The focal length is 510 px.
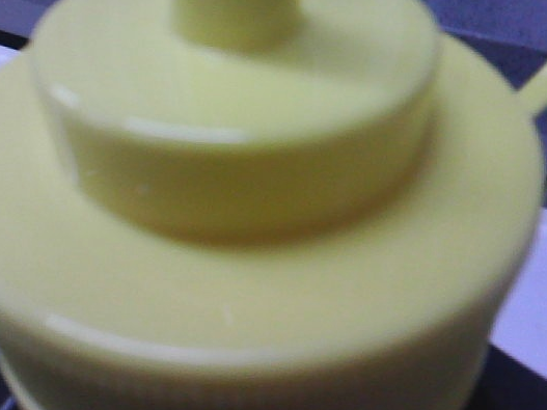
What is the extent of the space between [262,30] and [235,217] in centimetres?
2.3

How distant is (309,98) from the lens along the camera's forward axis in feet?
0.182

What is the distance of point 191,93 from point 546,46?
268mm

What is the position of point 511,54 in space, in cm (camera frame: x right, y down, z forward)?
(12.3, -7.8, 26.9)

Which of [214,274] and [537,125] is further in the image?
[537,125]

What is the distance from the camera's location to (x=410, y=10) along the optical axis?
2.71 inches

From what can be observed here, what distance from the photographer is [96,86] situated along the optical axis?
0.180 ft

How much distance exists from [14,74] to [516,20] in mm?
296

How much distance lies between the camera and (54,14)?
0.065 m

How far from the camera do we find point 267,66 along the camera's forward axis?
58mm

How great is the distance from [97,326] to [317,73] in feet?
0.117

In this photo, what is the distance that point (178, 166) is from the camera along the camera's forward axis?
5.2 cm

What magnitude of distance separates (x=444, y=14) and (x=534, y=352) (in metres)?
0.184

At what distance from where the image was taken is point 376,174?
0.058 m

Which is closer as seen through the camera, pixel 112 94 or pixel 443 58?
pixel 112 94

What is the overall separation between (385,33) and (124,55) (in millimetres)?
32

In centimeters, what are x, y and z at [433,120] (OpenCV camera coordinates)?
(2.1, -1.1, 6.8)

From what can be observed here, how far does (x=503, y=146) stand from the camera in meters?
0.067

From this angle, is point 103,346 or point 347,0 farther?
point 347,0

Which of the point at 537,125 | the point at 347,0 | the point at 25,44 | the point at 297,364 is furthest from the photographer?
the point at 25,44

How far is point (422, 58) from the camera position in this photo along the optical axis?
0.203ft

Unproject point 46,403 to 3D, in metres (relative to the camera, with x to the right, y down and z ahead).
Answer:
(-0.026, 0.022, 0.058)

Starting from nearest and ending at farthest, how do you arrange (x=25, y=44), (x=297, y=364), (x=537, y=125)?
1. (x=297, y=364)
2. (x=537, y=125)
3. (x=25, y=44)
